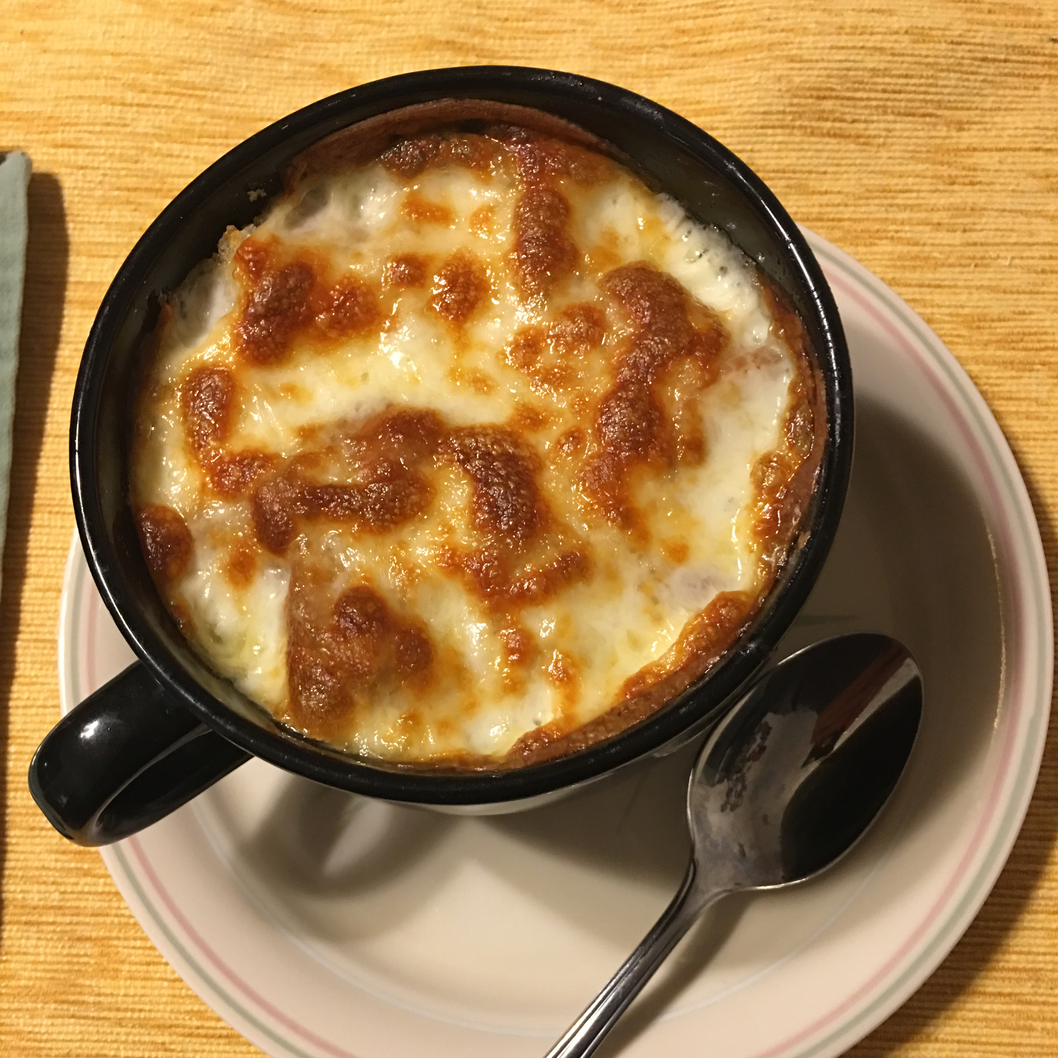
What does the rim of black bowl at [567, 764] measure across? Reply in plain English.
The breadth of the rim of black bowl at [567, 764] is about 127 millimeters.
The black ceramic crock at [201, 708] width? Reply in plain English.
For the black ceramic crock at [201, 708], the width is 119 millimeters.
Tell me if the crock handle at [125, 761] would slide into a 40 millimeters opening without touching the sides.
Yes.
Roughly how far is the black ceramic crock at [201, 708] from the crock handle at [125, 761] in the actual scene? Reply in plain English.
As the crow flies, the black ceramic crock at [201, 708] to the crock handle at [125, 761] is 17 millimeters.
